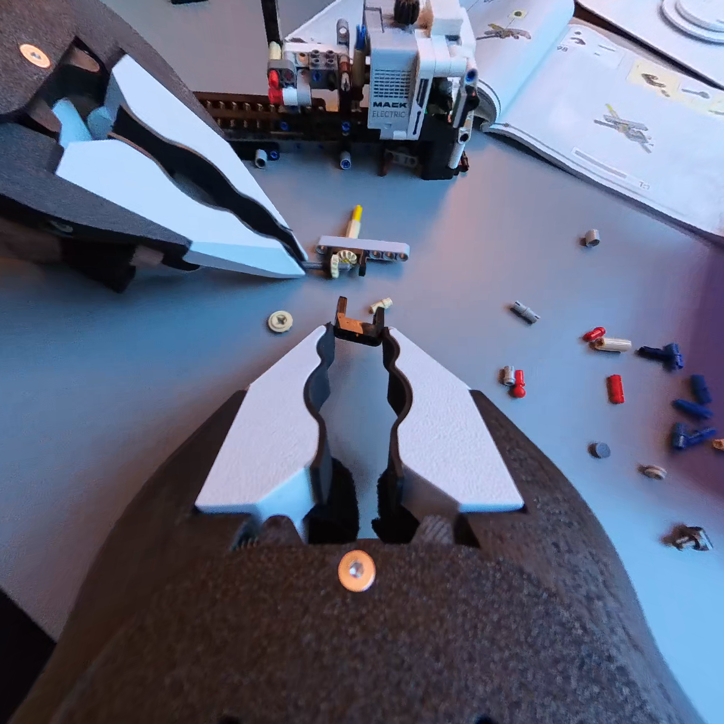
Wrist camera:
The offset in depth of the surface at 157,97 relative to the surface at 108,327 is -39 mm.
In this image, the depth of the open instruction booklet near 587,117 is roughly 240 mm.
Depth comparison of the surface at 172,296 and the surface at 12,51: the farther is the surface at 172,296.
